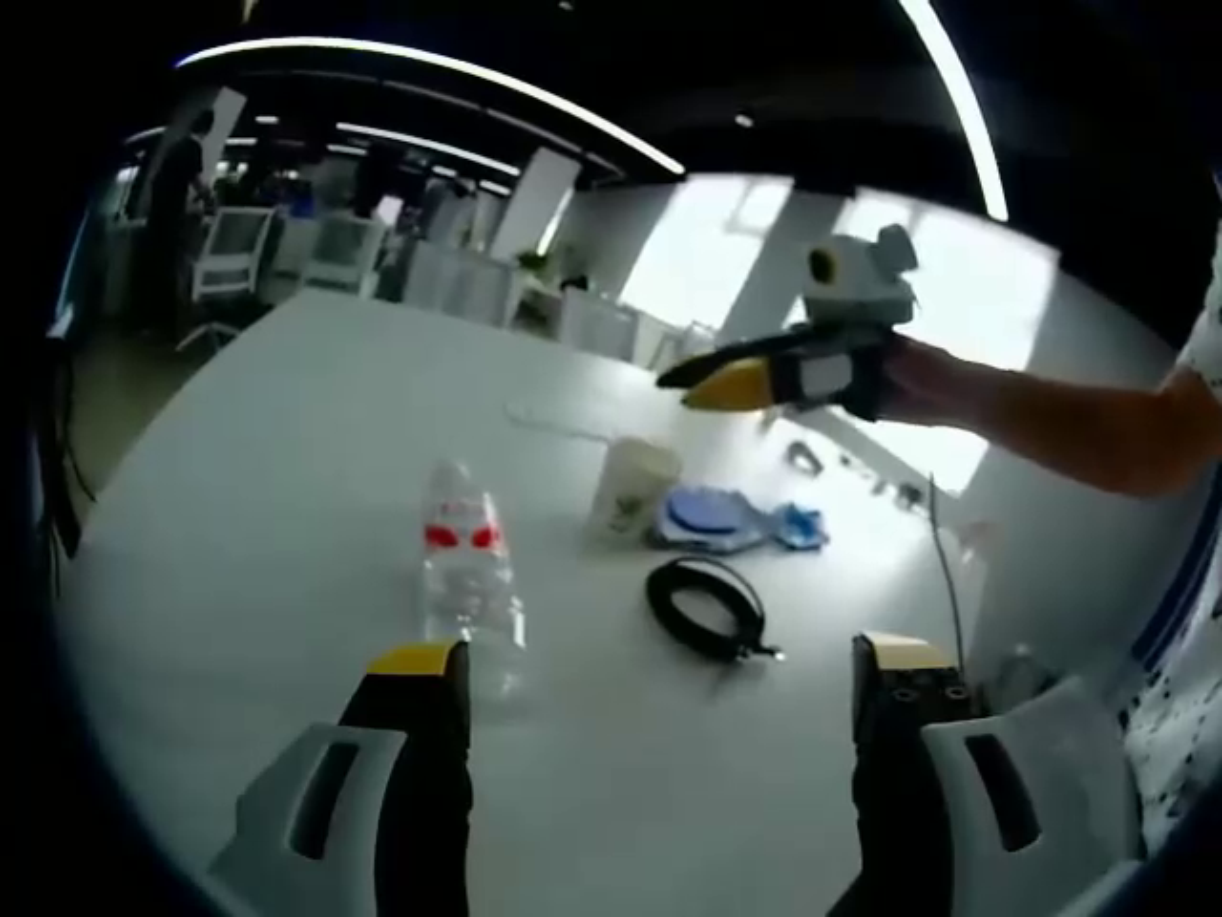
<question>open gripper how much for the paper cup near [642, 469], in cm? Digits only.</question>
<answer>5.6</answer>
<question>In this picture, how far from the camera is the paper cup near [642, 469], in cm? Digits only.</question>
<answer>33.7</answer>
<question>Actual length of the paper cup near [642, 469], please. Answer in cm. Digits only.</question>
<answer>9.4</answer>
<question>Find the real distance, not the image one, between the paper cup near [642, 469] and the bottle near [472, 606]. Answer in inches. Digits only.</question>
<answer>7.6</answer>
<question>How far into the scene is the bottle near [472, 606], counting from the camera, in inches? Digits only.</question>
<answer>6.9</answer>
